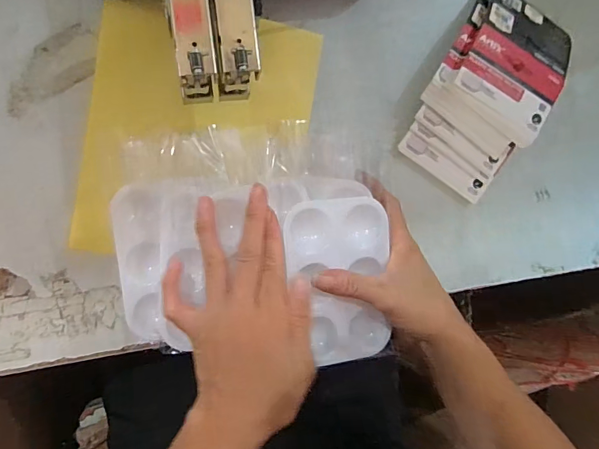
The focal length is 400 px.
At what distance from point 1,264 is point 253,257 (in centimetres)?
24.0

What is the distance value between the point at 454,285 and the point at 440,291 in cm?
12.7

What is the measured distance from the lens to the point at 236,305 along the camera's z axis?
25.9 cm

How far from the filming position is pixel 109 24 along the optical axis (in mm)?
328

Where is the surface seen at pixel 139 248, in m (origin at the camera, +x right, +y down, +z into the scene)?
(-0.124, 0.018, 0.295)

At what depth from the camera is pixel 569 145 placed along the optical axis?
18.19 inches

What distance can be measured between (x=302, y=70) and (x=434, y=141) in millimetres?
146

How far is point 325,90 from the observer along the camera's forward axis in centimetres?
39.6

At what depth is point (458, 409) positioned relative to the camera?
335mm

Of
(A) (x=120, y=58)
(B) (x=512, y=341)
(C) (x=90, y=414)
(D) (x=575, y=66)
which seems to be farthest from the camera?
(B) (x=512, y=341)

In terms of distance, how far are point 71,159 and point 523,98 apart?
42.4 cm

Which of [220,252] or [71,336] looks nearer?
[220,252]

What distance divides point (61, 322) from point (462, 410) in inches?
13.79

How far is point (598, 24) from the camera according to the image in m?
0.46

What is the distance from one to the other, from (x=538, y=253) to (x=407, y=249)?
22.3cm

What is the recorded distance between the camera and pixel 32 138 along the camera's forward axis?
0.33 m

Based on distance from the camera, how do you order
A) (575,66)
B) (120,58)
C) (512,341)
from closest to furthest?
(120,58)
(575,66)
(512,341)

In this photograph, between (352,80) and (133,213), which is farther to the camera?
(352,80)

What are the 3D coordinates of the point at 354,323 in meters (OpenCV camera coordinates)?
(0.041, 0.077, 0.319)

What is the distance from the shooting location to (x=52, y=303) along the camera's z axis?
0.34 m

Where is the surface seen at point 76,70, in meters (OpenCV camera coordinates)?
(-0.201, -0.138, 0.340)

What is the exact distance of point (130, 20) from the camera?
33.3 centimetres

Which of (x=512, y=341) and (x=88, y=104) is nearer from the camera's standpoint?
(x=88, y=104)
